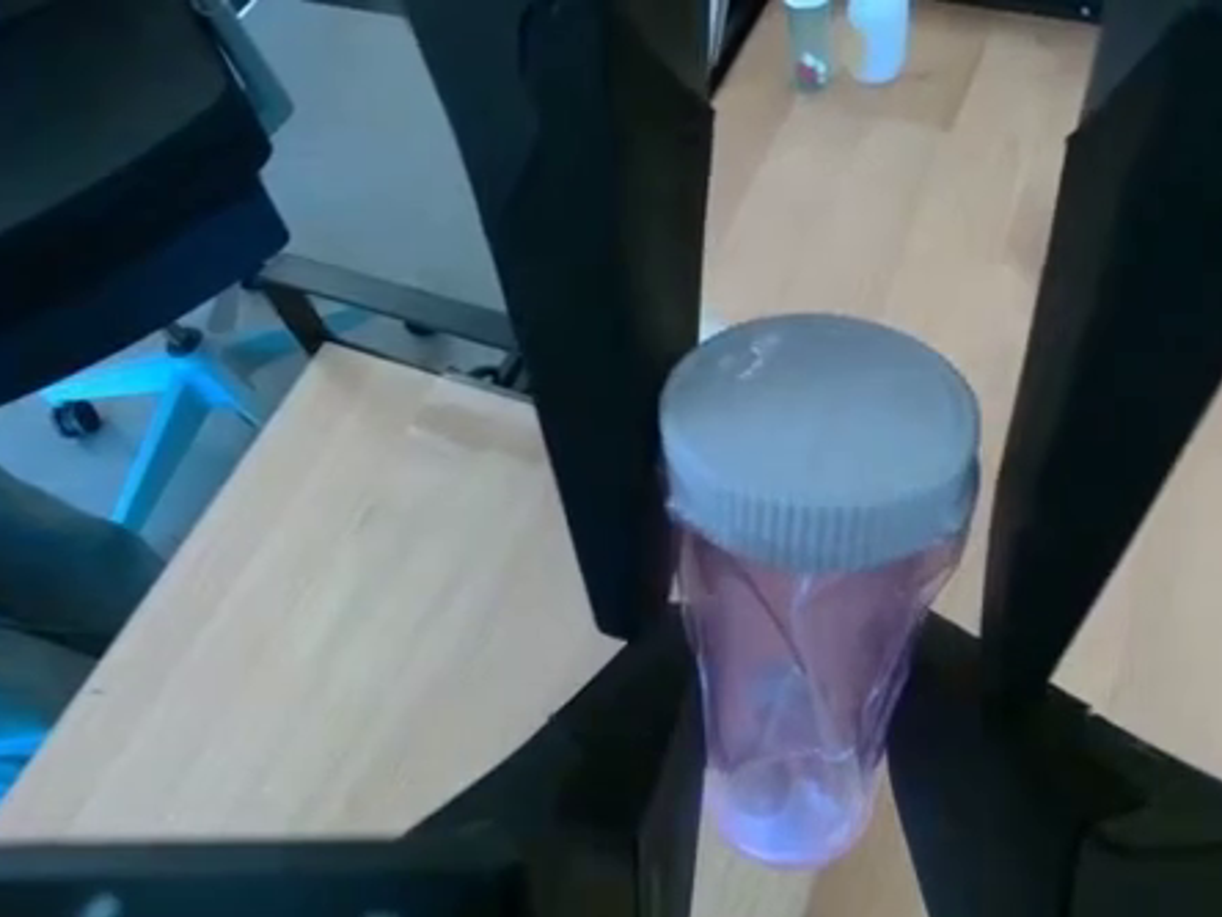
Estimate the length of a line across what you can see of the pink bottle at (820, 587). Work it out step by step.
Real size ~ 2.4 cm
Opposite edges: (685, 604), (947, 573)
Apparent size = sqrt((947 - 685)**2 + (604 - 573)**2) = 264 px
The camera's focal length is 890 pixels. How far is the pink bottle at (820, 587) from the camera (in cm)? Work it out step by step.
Distance = focal length * real size / apparent size = 890 * 2.4 / 264 = 8.1 cm
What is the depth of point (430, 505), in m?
0.251
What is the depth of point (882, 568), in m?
0.072
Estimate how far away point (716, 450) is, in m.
0.071
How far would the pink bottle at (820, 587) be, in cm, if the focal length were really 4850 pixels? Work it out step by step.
Distance = focal length * real size / apparent size = 4850 * 2.4 / 264 = 44.1 cm
